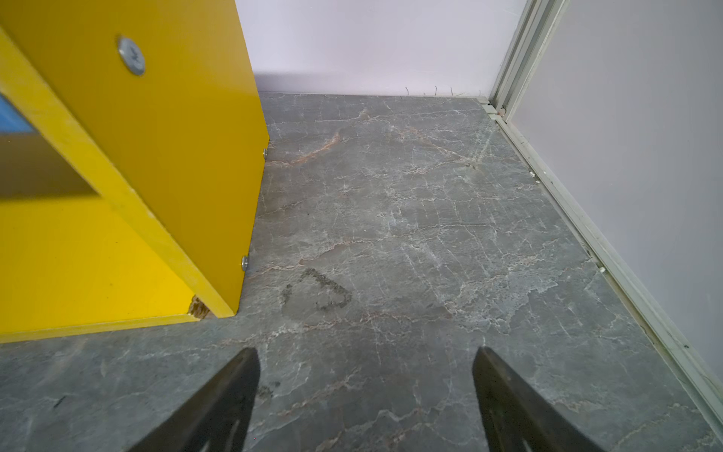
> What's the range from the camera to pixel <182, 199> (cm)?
11.9 cm
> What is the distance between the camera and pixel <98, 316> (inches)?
6.2 in
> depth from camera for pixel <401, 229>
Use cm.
22.7 cm
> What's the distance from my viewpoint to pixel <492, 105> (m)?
0.423 m
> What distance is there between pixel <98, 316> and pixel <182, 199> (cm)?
11.0 cm
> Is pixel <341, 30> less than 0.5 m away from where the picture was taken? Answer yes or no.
Yes
